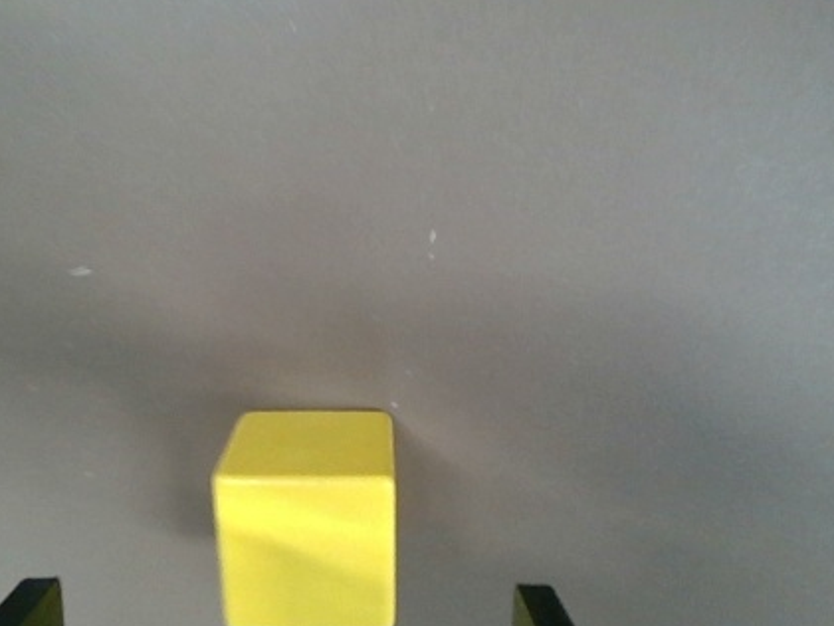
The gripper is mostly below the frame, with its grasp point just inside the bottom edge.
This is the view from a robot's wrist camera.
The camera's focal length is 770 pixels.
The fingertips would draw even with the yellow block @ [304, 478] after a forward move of 50 mm.
